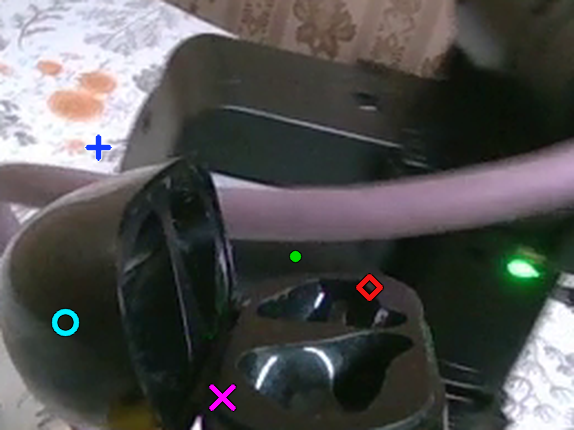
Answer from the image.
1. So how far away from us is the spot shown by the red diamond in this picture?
0.090 meters
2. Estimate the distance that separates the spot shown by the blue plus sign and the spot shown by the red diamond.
0.538 meters
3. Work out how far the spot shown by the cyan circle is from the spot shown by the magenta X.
0.014 meters
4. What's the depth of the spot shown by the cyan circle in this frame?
0.068 meters
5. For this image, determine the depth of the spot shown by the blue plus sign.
0.606 meters
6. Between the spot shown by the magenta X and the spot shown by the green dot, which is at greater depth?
the spot shown by the green dot
